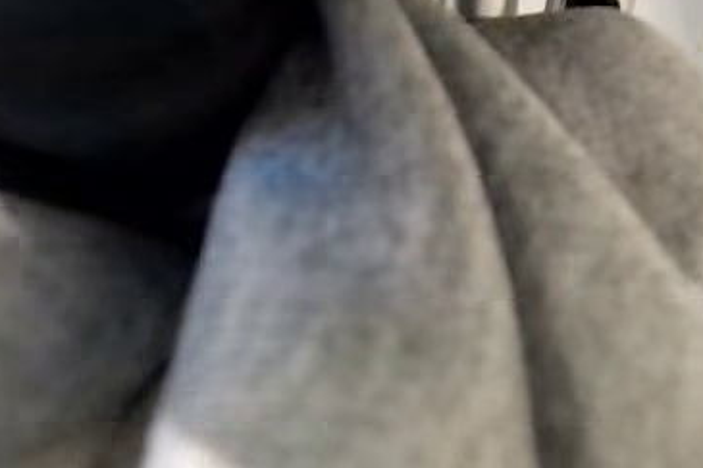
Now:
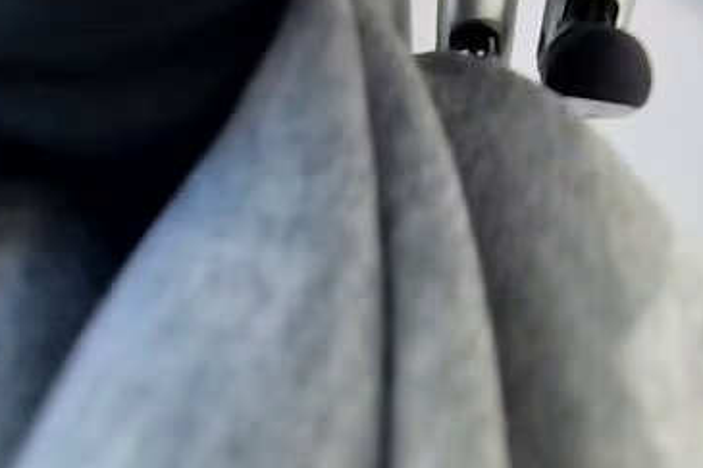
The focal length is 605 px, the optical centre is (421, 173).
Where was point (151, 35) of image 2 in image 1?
on the gripper
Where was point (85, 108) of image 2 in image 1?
on the gripper
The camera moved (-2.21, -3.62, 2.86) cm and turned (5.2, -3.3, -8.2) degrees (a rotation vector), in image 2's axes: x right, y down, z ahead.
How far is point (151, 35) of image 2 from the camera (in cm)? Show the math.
Same point in image 1: it moves with the camera, so can't triangulate
Depth by eye ~ 6.1 cm
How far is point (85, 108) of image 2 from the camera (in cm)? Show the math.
Same point in image 1: it moves with the camera, so can't triangulate
Depth by eye ~ 6.3 cm
